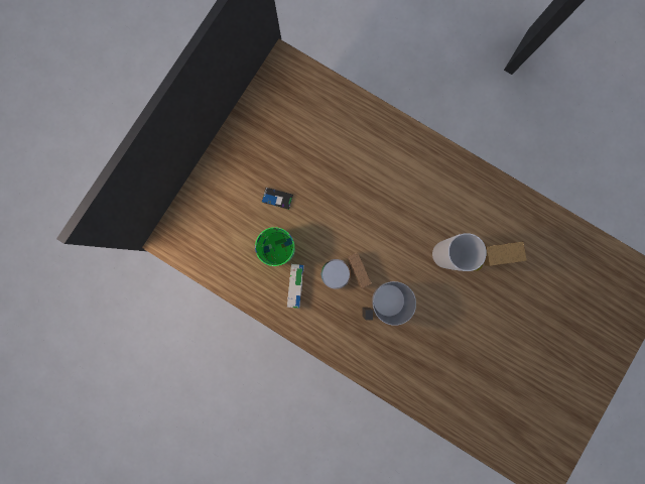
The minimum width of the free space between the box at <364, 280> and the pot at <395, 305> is 1.9 centimetres.
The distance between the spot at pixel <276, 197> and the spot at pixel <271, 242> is 13.5 centimetres.
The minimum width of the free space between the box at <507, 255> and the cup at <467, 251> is 6.4 centimetres.
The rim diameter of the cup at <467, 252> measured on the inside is 9.1 centimetres.
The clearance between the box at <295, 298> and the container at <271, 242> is 1.1 centimetres.
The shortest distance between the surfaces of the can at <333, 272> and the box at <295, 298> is 5.2 centimetres.
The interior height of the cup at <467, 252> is 14.4 centimetres.
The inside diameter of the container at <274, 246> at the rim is 10.0 centimetres.
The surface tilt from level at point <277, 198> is 0°.
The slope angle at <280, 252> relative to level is 0°.
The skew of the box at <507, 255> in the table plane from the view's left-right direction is 8°.
